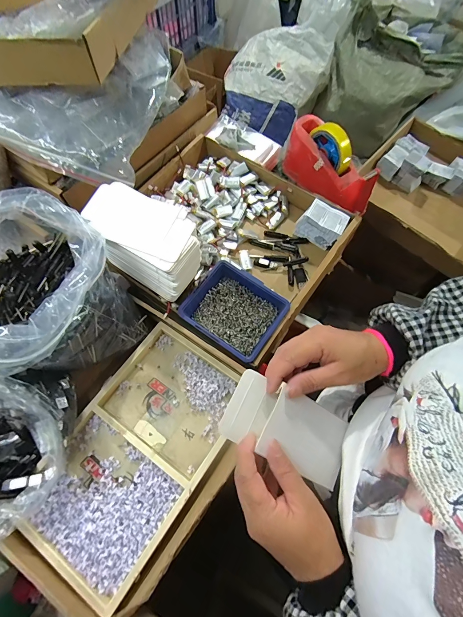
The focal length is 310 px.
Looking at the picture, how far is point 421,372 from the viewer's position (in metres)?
0.231

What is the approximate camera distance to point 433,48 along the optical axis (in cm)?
115.6

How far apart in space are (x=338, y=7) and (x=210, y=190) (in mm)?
1380

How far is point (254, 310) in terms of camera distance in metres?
0.514

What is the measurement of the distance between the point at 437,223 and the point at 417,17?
103.1 cm

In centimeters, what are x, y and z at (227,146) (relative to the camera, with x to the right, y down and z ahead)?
(-0.9, -33.3, 63.6)

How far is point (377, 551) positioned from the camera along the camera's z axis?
195 millimetres

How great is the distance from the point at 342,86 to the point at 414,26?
400mm

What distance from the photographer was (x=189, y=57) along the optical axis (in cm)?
147.6

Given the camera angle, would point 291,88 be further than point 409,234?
Yes

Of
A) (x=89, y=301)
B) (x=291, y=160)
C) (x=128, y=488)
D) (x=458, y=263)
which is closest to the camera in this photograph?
(x=89, y=301)

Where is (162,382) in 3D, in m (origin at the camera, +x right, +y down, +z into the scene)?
(-0.109, 0.118, 0.494)

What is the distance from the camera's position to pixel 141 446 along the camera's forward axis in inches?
17.26

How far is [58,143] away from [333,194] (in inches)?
18.98

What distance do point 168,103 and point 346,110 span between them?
2.897 feet

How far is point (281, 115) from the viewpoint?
119.8cm

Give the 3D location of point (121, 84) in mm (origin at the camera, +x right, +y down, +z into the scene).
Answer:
(-182, -368, 509)

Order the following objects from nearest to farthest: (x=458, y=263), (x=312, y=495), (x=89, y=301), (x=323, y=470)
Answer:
1. (x=312, y=495)
2. (x=323, y=470)
3. (x=89, y=301)
4. (x=458, y=263)

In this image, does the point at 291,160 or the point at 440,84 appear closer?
the point at 291,160

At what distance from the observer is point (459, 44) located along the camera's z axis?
110.6 cm

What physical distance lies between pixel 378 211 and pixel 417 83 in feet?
2.460

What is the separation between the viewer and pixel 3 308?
443 millimetres

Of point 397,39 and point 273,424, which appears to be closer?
point 273,424
